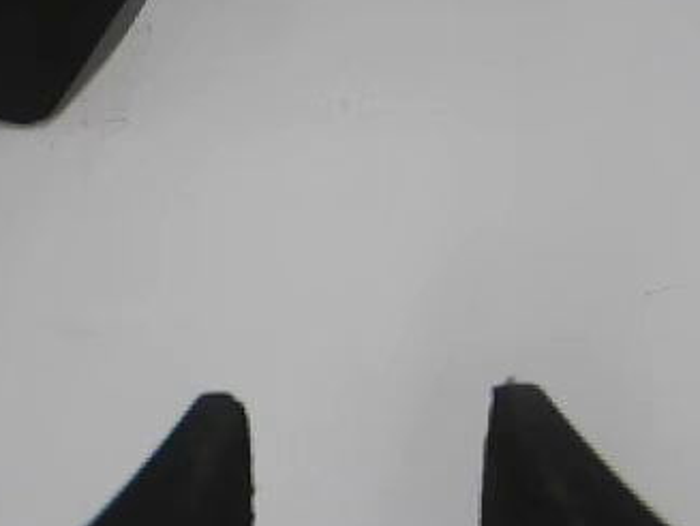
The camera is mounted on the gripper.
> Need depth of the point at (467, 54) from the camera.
41.7 cm.
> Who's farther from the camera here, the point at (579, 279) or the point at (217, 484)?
The point at (579, 279).
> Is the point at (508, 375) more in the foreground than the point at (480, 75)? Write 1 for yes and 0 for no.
1
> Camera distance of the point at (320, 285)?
36.4 cm.
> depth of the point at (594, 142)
39.5 cm.
